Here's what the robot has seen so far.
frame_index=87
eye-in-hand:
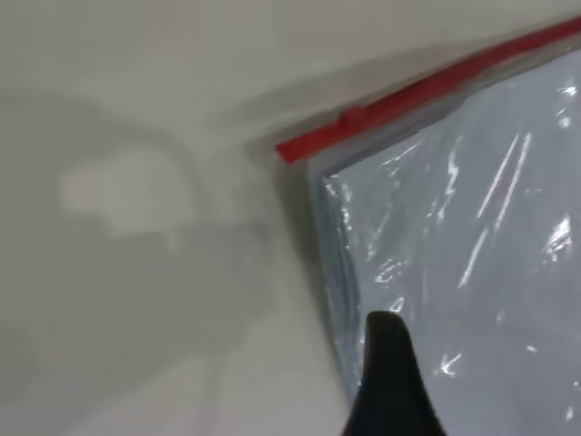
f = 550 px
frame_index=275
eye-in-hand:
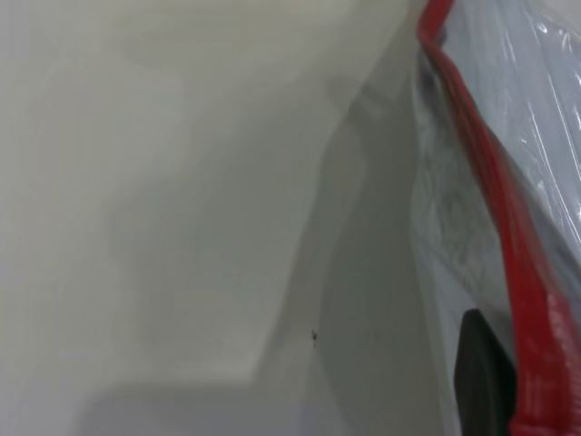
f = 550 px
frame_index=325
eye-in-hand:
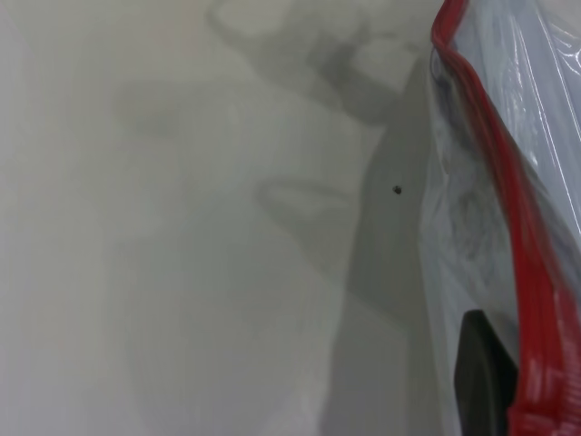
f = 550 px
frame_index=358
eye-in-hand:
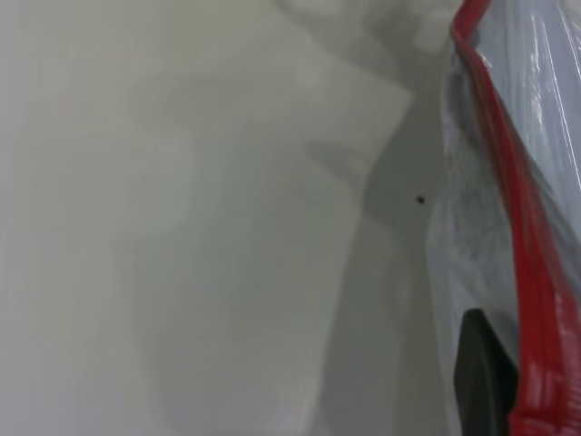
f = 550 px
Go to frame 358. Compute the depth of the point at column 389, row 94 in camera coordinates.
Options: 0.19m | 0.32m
0.32m
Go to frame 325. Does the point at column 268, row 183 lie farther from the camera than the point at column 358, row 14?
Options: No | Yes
No
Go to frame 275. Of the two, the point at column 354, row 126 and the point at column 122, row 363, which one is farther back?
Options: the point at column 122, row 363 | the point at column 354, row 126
the point at column 354, row 126
